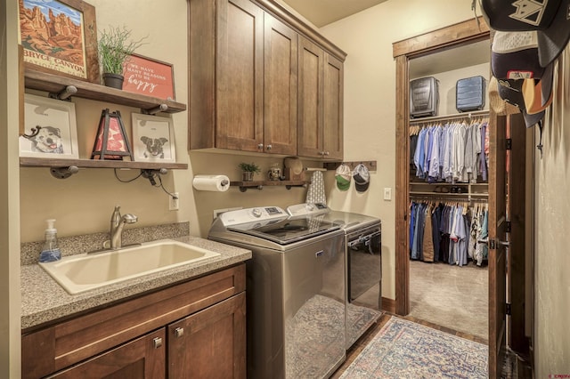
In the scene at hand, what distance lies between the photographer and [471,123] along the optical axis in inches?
158

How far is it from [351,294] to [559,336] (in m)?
1.50

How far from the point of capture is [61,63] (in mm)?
1386

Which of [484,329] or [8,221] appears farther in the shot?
[484,329]

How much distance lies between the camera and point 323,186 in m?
3.07

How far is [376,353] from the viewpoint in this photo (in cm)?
210

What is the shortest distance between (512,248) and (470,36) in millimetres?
1655

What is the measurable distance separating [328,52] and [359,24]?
0.50m

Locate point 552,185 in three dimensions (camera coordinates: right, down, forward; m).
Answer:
(0.75, -0.01, 0.82)

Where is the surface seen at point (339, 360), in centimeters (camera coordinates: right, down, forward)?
(37, 115, 194)

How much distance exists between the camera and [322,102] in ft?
8.82

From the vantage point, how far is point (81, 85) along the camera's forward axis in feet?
4.37

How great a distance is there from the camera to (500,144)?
1.58m

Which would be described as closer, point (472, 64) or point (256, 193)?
point (256, 193)

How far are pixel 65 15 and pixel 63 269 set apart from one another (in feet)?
3.97

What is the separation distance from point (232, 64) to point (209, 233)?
3.69 feet

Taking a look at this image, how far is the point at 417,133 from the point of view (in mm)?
4379

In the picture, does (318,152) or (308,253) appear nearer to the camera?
(308,253)

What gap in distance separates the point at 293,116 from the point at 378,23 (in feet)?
4.47

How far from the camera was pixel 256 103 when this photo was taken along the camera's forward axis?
2.03 meters

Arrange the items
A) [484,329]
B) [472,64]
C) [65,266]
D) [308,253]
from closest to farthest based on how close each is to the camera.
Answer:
[65,266], [308,253], [484,329], [472,64]

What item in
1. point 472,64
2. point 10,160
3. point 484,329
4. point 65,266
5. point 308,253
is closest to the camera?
point 10,160

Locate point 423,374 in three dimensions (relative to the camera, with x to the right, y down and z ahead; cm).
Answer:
(89, 119, 186)
